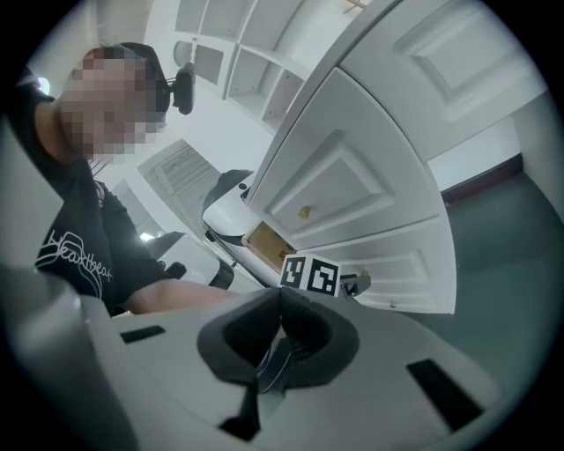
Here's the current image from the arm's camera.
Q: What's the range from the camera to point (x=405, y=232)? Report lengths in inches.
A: about 6.5 in
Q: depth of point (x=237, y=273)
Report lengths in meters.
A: about 0.776 m
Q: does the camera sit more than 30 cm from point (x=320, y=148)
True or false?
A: false
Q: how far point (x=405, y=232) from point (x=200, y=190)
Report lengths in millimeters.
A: about 4125 mm
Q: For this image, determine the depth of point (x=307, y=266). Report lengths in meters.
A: about 0.197 m
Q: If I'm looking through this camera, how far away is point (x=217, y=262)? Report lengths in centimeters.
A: about 72.9 cm
